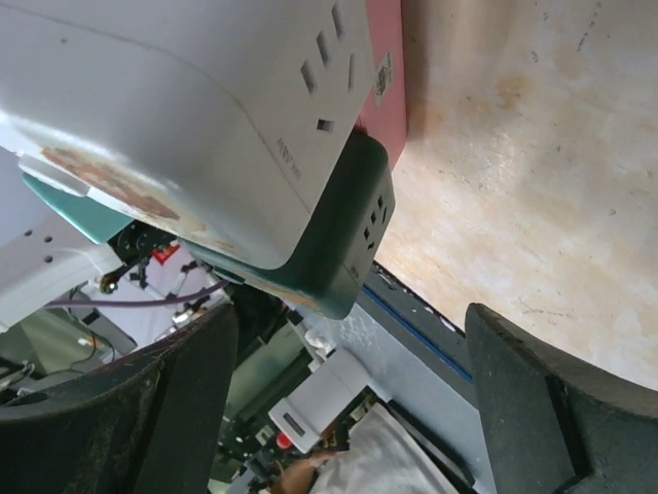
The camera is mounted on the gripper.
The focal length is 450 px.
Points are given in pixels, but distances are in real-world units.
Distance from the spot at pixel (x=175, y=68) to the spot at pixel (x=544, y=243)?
I get 152 millimeters.
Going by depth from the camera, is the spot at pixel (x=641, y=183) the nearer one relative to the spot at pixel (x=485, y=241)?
Yes
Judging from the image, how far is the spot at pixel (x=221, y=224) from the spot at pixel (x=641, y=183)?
It comes to 116 millimeters.
